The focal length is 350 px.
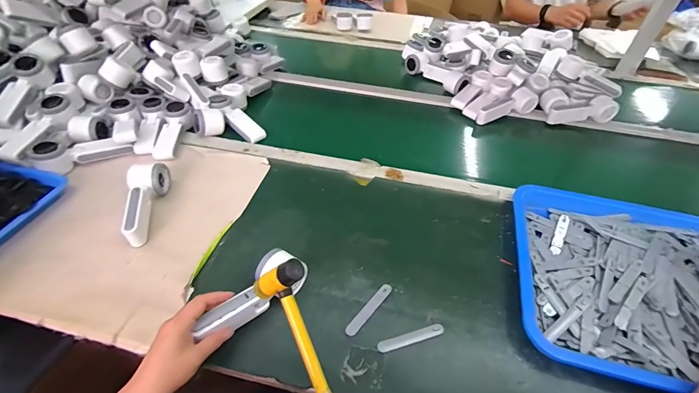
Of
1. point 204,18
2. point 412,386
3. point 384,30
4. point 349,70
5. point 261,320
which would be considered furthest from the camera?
point 349,70

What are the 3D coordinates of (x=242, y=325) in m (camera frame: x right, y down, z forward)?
(-0.142, 0.171, 0.459)

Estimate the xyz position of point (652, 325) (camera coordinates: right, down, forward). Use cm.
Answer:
(40.3, 17.1, 46.0)

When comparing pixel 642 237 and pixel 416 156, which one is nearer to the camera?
pixel 642 237

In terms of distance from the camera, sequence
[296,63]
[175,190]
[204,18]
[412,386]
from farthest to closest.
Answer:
1. [296,63]
2. [204,18]
3. [175,190]
4. [412,386]

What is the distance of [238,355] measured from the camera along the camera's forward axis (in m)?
0.454

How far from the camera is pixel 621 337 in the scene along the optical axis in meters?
0.456

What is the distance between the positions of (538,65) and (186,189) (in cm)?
98.3

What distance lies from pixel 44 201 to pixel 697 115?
187.3 centimetres

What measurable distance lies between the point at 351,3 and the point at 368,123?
94.5cm

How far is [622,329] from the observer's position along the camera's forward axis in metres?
0.462

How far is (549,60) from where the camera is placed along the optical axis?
0.983 metres

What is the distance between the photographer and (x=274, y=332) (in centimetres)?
47.3

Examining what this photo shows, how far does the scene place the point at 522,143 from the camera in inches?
36.74

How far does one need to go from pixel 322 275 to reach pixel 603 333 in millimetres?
394

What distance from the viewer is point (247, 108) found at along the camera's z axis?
2.890 feet

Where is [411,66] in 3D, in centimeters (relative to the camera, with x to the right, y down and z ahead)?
(18.9, -39.9, 105.9)

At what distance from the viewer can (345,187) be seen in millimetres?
677

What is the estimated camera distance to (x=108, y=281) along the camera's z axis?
51.3cm

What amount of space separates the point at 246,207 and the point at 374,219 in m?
0.234

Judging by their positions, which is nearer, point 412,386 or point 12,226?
point 412,386

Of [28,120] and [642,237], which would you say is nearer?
[642,237]

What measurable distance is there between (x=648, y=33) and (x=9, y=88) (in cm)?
164.3
